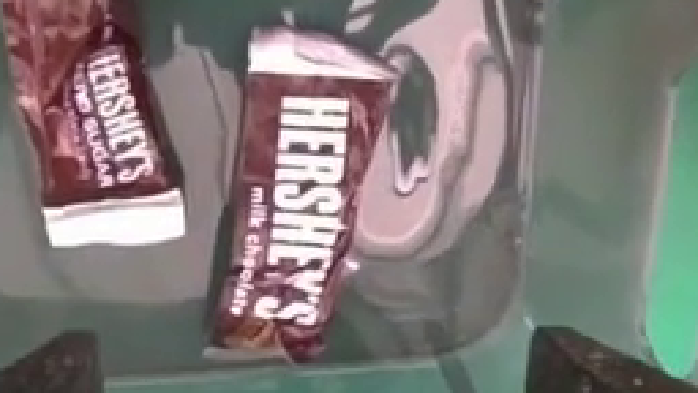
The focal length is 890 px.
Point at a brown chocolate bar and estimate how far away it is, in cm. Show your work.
Location: (320, 88)
Edge pixels: (282, 352), (326, 35)
Apparent span = √((326 - 282)² + (352 - 35)²) = 320 px
True span ≈ 7.0 cm
Distance from the camera = focal length × true span / apparent span = 890 × 7.0 / 320 = 19.5 cm
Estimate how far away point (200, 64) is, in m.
0.197
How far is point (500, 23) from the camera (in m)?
0.195
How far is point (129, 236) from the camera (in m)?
0.200
